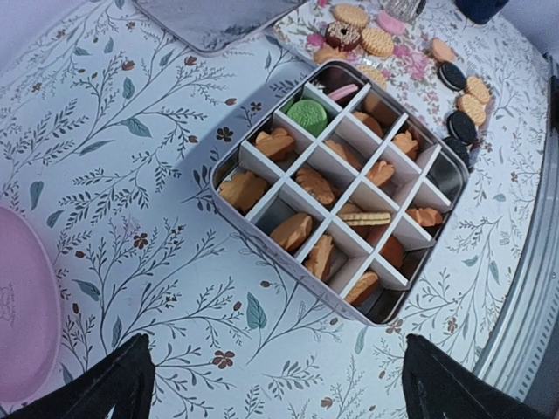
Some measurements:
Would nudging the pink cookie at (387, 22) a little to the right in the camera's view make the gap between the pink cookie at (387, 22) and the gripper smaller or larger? Larger.
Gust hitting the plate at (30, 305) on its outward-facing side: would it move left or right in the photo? Right.
